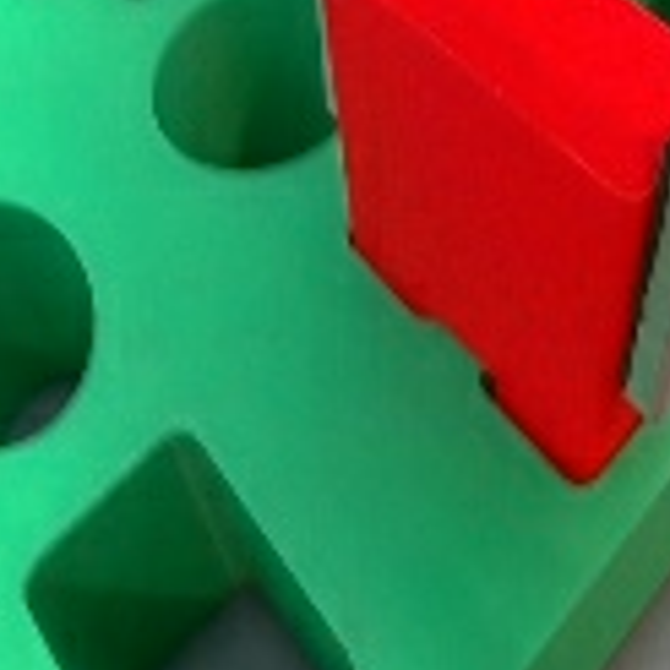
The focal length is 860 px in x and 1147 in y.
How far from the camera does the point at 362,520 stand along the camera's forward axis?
0.14 m

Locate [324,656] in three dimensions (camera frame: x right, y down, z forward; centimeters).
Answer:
(-0.2, 4.3, 15.4)

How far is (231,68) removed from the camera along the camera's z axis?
0.745 feet

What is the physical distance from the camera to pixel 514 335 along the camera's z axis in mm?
139

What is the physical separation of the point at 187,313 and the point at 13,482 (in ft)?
0.12

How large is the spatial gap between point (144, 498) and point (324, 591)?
0.131 feet

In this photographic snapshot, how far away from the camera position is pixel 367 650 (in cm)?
13.1

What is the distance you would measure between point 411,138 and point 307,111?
0.11 metres

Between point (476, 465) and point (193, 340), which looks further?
point (193, 340)

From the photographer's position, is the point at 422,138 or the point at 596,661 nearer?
the point at 422,138

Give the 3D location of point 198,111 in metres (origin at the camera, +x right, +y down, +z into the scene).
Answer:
(-0.033, -0.042, 0.223)

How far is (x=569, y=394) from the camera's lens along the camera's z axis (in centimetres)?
13.5

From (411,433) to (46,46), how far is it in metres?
0.12

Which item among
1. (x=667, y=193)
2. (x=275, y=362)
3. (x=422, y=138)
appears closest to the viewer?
(x=667, y=193)

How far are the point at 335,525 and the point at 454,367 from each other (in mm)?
31

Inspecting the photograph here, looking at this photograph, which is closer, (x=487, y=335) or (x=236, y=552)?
(x=487, y=335)

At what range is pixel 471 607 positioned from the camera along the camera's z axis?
0.432 ft

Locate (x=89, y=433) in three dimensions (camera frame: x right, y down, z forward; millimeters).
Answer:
(-43, 13, 159)

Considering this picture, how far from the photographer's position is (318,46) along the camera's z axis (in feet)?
0.75

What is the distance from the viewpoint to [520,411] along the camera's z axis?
0.15 metres

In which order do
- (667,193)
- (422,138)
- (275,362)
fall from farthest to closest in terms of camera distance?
(275,362), (422,138), (667,193)

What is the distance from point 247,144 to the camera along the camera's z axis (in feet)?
0.80

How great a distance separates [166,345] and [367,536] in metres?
0.05
